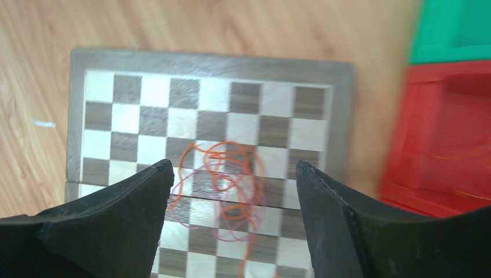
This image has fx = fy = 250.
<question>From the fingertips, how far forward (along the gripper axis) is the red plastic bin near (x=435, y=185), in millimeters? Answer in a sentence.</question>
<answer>Counting only the direction the gripper points, the red plastic bin near (x=435, y=185) is ahead of the jaw tips by 39mm.</answer>
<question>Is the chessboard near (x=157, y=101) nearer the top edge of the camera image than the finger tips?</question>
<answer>Yes.</answer>
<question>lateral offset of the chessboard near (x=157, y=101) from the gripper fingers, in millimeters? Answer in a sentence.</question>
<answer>The arm's lateral step to align the jaws with the chessboard near (x=157, y=101) is 81mm to the left.</answer>
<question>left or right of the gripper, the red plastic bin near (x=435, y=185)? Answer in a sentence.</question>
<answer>The side of the gripper that the red plastic bin near (x=435, y=185) is on is the right.</answer>
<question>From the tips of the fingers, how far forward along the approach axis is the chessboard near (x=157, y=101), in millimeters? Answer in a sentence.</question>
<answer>The along-axis distance from the fingertips to the chessboard near (x=157, y=101) works out to 106mm.</answer>
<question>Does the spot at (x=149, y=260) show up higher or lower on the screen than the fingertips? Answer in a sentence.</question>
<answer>The spot at (x=149, y=260) is lower in the frame.</answer>
